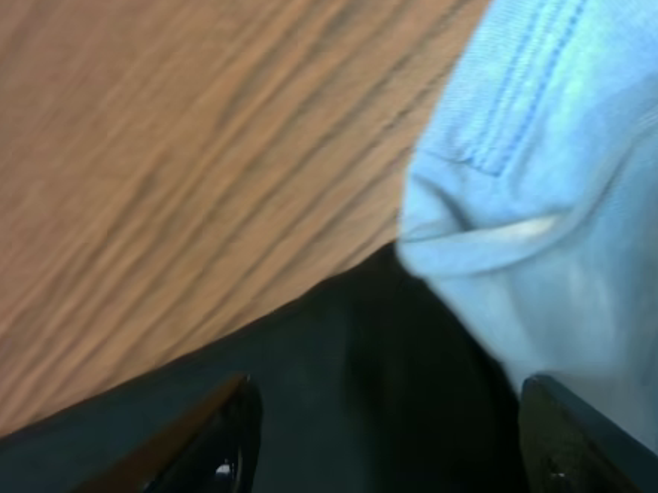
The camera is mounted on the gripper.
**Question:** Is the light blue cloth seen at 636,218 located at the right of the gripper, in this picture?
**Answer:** yes

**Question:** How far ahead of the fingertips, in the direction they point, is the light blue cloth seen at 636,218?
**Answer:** 1.7 centimeters

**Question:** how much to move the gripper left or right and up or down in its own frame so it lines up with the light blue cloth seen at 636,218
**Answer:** right: 5.0 centimeters / up: 3.2 centimeters

